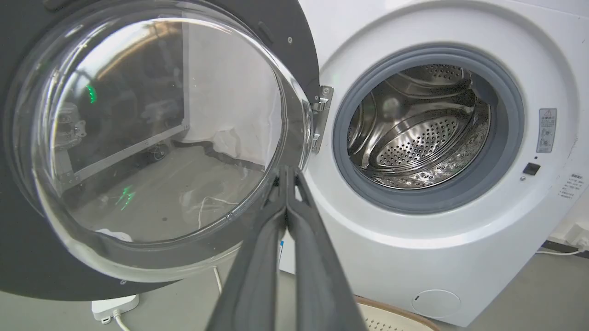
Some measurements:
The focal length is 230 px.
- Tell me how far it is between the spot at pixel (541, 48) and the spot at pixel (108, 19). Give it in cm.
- Around 54.7 cm.
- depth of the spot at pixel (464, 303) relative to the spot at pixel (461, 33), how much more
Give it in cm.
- Around 18.7 cm.
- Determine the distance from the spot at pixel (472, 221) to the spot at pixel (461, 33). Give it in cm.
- Around 36.5 cm.
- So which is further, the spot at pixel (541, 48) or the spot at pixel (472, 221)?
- The spot at pixel (472, 221).
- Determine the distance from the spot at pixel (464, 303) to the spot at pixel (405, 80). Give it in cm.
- Around 62.0 cm.
